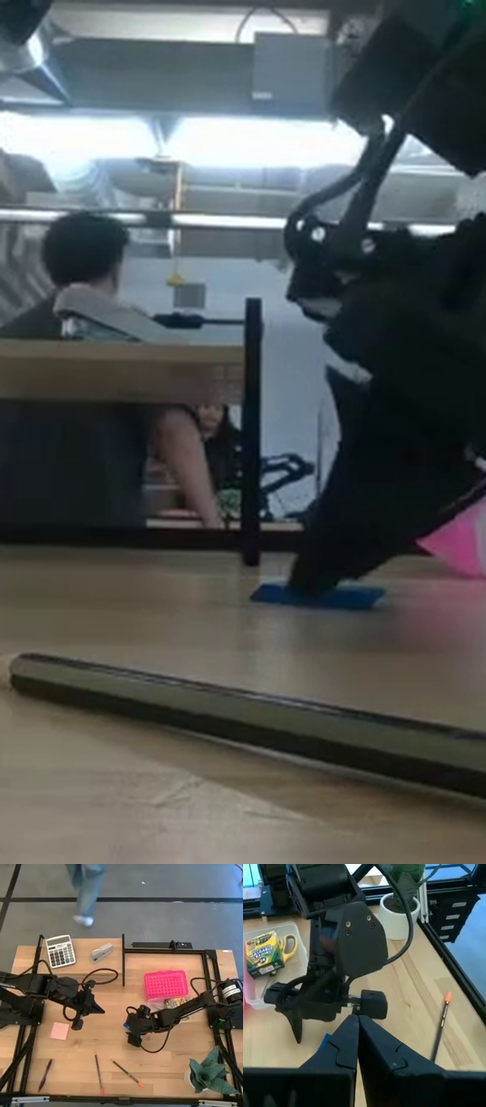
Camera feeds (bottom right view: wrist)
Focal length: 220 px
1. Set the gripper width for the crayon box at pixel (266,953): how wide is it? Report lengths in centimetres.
7.9 centimetres
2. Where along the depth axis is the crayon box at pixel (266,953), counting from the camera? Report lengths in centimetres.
46.8 centimetres
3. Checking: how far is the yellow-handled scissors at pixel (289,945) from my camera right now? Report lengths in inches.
21.2 inches
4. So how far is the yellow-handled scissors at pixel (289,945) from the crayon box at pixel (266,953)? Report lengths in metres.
0.085 metres
